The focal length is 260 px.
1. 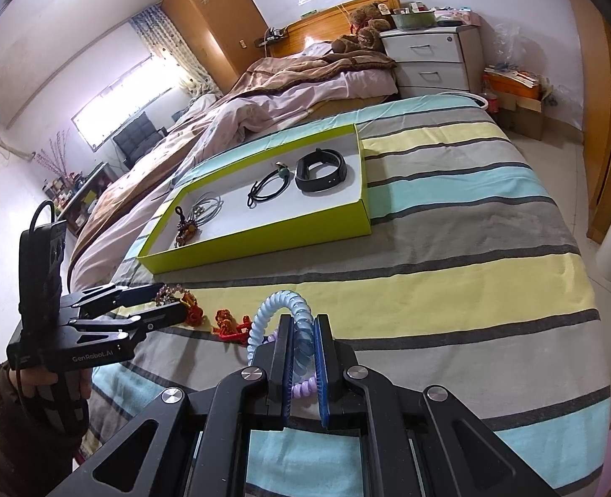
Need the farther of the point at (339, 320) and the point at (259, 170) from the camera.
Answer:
I think the point at (259, 170).
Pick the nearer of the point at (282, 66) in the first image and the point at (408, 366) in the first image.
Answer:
I'd say the point at (408, 366) in the first image.
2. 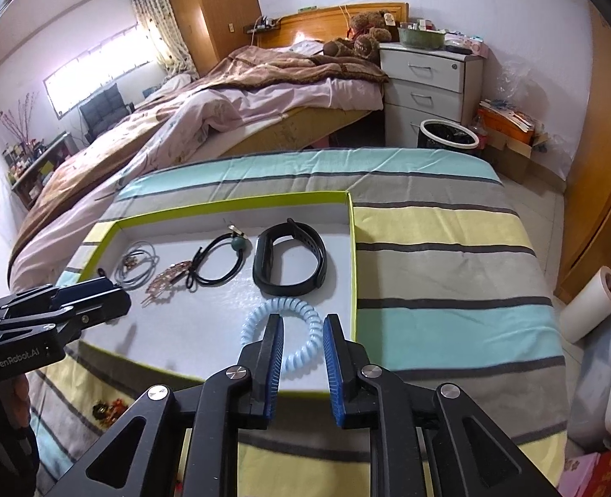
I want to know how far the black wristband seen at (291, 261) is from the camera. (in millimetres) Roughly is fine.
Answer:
Around 204 millimeters.
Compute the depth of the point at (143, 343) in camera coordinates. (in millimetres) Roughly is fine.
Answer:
173 millimeters.
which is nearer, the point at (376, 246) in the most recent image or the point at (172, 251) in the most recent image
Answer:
The point at (376, 246) in the most recent image is nearer the lens.
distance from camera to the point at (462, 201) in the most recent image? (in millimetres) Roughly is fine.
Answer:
Roughly 217 millimeters from the viewpoint.
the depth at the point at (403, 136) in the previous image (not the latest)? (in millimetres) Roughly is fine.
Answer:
I'd say 272 millimeters.
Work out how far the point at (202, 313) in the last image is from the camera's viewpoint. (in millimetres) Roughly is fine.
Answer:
I'd say 185 millimeters.
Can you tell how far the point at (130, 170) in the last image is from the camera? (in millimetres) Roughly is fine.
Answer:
About 543 millimeters.
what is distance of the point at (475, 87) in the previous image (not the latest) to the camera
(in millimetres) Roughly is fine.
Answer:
Maybe 827 millimeters.
